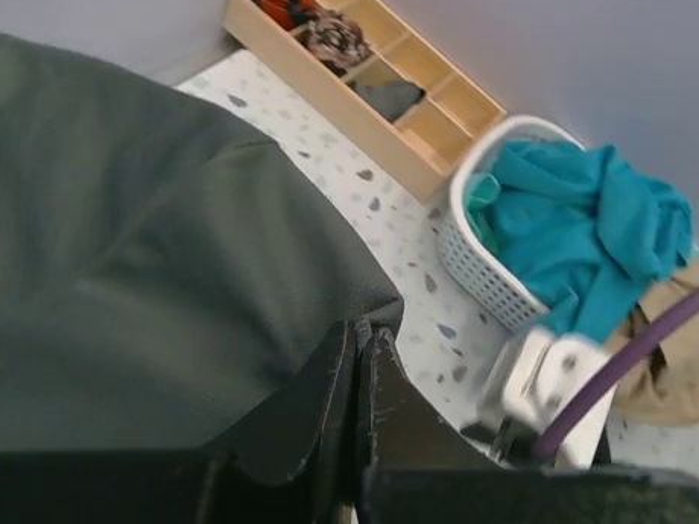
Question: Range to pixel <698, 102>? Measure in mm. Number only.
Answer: 572

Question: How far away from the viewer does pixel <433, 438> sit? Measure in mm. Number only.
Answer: 79

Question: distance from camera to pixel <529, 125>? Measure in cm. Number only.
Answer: 66.6

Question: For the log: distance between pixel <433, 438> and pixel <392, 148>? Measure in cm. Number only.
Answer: 58.0

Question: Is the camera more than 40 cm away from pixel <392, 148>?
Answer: yes

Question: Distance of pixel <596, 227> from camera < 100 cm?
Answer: yes

